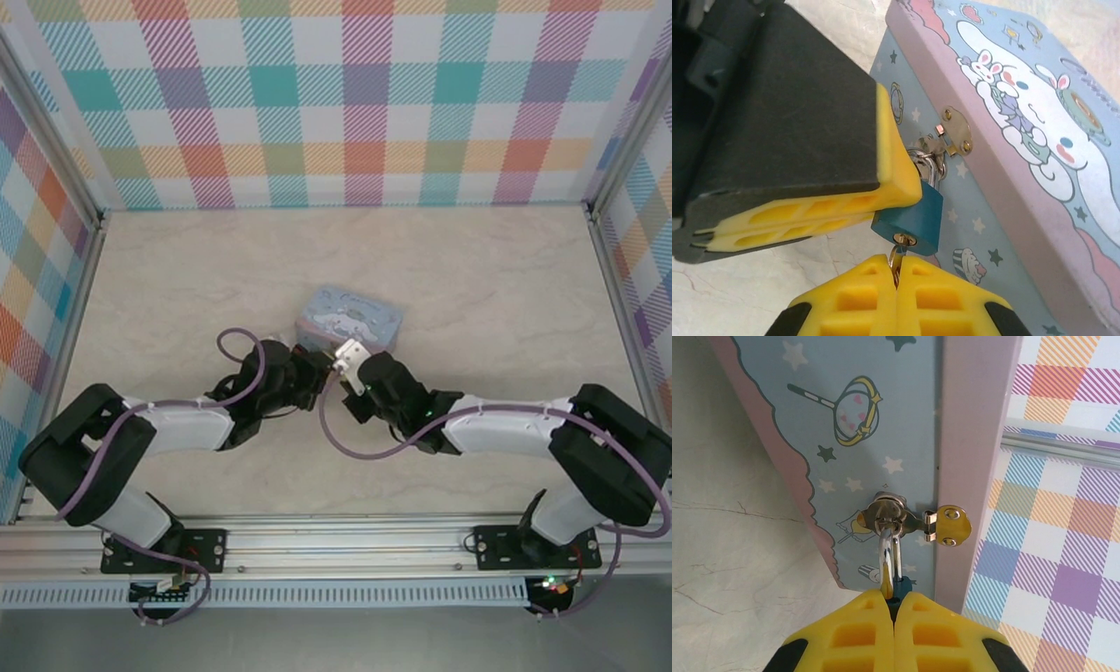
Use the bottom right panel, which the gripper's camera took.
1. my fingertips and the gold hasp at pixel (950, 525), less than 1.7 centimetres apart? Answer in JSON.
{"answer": false}
